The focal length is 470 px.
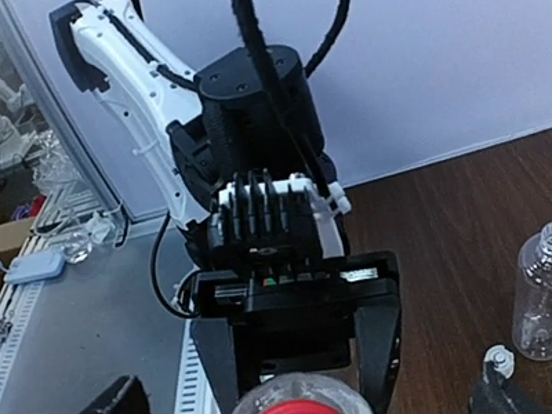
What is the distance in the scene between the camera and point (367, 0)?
60.1cm

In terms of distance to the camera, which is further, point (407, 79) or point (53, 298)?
point (53, 298)

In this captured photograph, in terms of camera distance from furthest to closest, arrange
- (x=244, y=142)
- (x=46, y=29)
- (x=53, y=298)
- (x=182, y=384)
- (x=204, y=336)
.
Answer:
(x=53, y=298) → (x=46, y=29) → (x=182, y=384) → (x=244, y=142) → (x=204, y=336)

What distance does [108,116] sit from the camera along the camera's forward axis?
723 mm

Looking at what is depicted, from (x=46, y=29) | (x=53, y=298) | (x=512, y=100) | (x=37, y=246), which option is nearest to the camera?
(x=46, y=29)

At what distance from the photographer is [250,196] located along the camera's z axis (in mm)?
154

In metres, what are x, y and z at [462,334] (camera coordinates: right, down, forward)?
(0.208, 0.148, 0.489)

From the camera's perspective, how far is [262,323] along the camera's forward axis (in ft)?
0.690

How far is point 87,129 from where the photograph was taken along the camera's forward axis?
0.733 m

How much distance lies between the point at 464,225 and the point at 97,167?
602 millimetres

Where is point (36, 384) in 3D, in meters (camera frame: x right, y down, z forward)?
(-0.368, 0.280, 0.629)

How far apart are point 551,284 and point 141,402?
1.202 ft

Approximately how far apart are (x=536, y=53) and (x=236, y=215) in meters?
0.705

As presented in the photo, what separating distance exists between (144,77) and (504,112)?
61.5cm

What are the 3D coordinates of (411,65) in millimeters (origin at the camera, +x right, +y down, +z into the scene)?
(205, -211, 663)

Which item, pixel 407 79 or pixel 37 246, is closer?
pixel 407 79

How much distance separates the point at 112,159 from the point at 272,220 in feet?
2.244

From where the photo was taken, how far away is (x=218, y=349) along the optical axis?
0.201 m

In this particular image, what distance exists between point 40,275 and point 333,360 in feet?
2.492

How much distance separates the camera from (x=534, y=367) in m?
0.423

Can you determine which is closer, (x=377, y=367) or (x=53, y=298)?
(x=377, y=367)

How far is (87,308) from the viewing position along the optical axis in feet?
2.371

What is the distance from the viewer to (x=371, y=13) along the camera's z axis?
612mm
